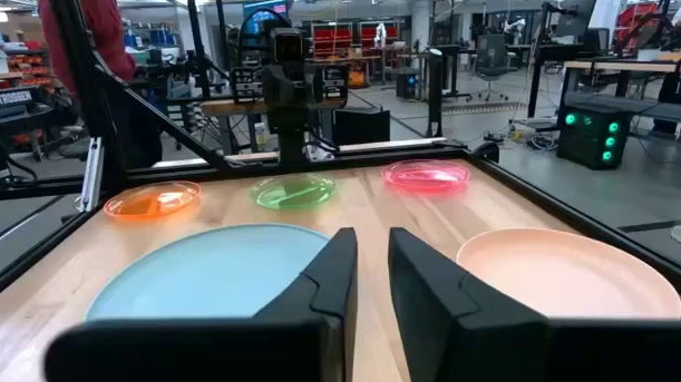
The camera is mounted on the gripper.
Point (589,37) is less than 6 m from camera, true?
Yes.
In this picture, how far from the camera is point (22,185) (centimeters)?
70.4
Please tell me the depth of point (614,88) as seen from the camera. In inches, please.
134.8
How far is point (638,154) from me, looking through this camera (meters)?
3.432
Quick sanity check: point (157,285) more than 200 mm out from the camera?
Yes.
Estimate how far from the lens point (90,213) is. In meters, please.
0.608
